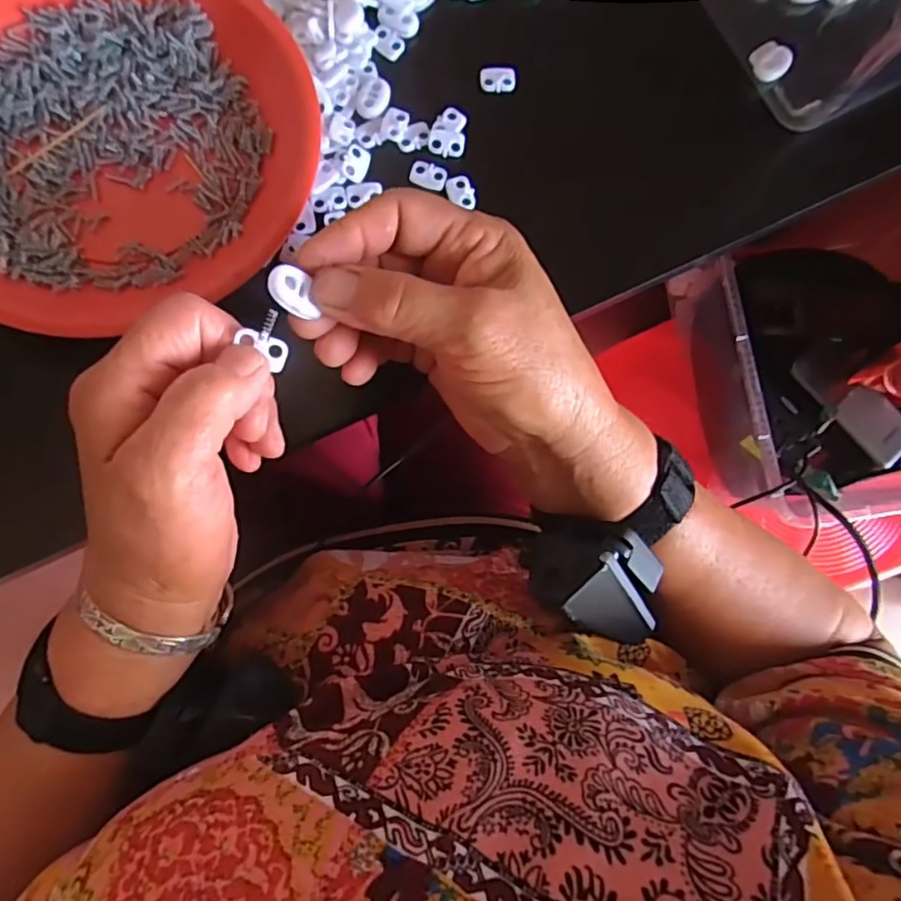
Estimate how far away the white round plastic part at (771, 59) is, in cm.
33.7
